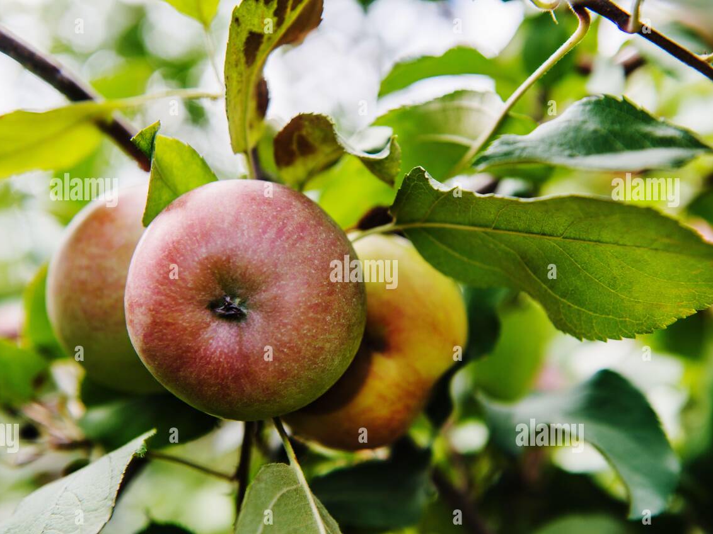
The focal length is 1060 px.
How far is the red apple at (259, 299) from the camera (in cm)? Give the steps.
Opposite edges: (123, 299), (365, 299)
True size ≈ 6.7 cm
Apparent size = 365 − 123 = 242 px
Depth = focal length × true size / apparent size = 1060 × 6.7 / 242 = 29.3 cm
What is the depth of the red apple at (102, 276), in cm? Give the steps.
Opposite edges: (113, 191), (127, 392)
True size ≈ 6.8 cm
Apparent size = √((127 − 113)² + (392 − 191)²) = 201 px
Depth = focal length × true size / apparent size = 1060 × 6.8 / 201 = 35.9 cm
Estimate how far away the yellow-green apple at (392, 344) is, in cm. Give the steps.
Opposite edges: (408, 241), (330, 448)
True size ≈ 7.5 cm
Apparent size = √((408 − 330)² + (448 − 241)²) = 221 px
Depth = focal length × true size / apparent size = 1060 × 7.5 / 221 = 36.0 cm
